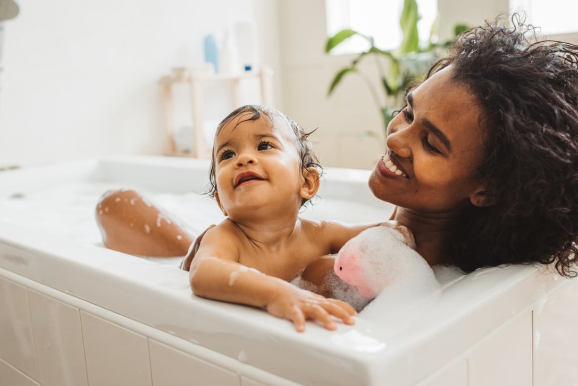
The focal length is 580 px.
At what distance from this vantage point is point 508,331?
0.78m

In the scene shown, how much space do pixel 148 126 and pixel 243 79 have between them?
64 cm

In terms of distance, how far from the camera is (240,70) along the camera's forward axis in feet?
10.4

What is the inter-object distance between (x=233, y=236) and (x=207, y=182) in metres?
1.08

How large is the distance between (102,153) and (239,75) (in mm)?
814

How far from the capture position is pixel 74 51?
9.10 feet

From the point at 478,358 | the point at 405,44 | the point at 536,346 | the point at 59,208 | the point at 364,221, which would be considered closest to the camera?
the point at 478,358

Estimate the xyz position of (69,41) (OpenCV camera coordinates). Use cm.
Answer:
(-103, -71, 275)

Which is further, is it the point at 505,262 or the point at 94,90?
the point at 94,90

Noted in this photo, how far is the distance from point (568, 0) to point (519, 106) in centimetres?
219

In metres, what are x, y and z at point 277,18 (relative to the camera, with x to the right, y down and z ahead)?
(-0.07, -1.15, 3.89)

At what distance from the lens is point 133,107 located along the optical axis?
3029 mm

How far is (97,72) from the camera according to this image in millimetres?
2872

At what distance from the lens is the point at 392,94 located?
2948 millimetres

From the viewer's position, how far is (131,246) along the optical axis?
1446 mm

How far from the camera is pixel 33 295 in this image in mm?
1039

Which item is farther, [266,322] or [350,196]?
[350,196]

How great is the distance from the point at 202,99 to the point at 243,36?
0.40 m

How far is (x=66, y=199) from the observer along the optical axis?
2146mm

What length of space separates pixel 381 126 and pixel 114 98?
1.53m

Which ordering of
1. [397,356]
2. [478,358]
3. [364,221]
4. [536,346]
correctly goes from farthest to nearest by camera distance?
[364,221] → [536,346] → [478,358] → [397,356]

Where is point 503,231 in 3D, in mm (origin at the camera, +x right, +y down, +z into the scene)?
(320, 58, 877)

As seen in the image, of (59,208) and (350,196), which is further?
(59,208)
